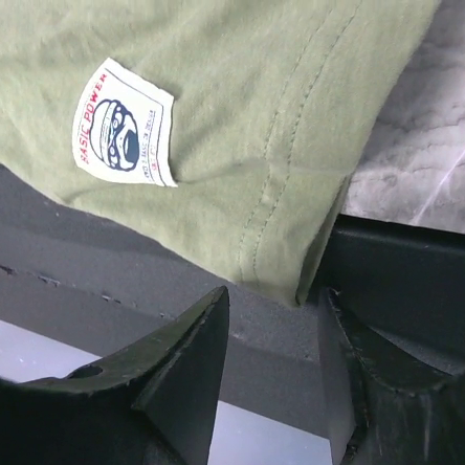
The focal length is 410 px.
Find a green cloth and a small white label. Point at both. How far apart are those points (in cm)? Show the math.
Green cloth: pixel (280, 84), depth ≈ 10.7 cm
Small white label: pixel (124, 112), depth ≈ 13.3 cm
Offset across the image ≈ 5.1 cm
Depth offset = 13.3 − 10.7 = 2.6 cm
Distance = √(offset across the image² + depth offset²) = √(5.1² + 2.6²) = 5.7 cm
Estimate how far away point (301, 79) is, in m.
0.104
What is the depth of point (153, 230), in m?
0.156
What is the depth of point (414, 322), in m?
0.138
